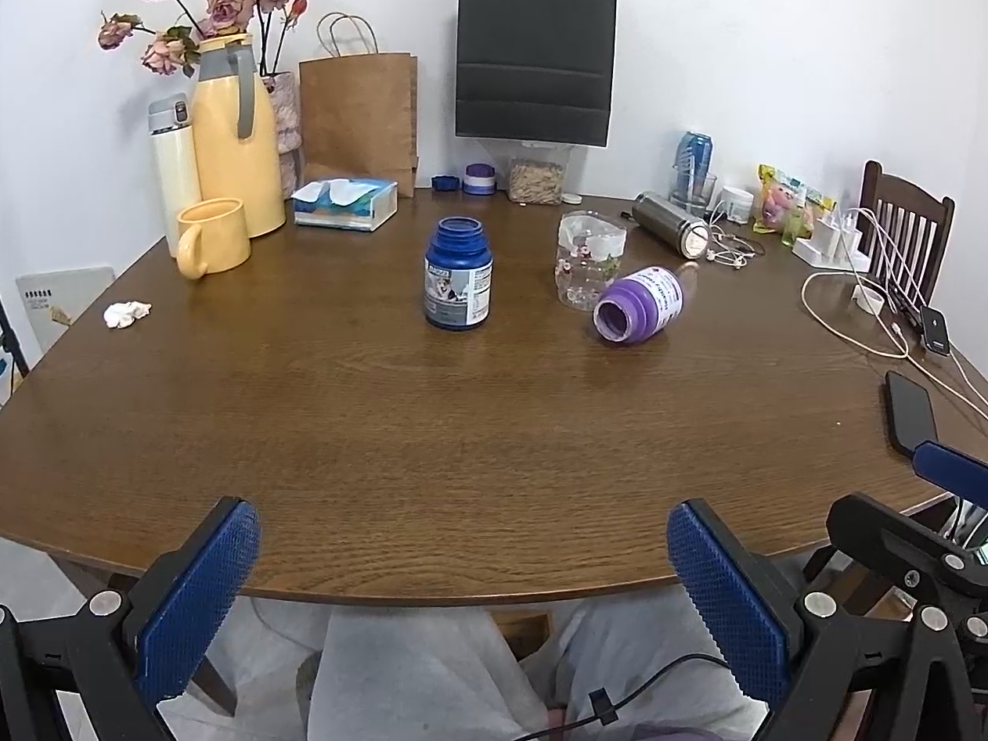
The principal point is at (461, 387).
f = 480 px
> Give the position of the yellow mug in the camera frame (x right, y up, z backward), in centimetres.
(-30.8, 14.9, -53.6)
